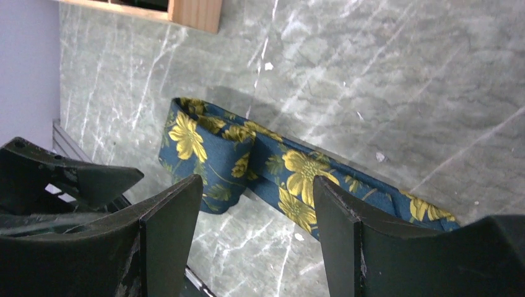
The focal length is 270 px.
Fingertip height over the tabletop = 7 cm.
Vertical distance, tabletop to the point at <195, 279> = 0 cm.
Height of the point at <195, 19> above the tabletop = 3 cm.
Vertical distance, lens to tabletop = 18 cm.
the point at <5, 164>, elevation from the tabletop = 14 cm.
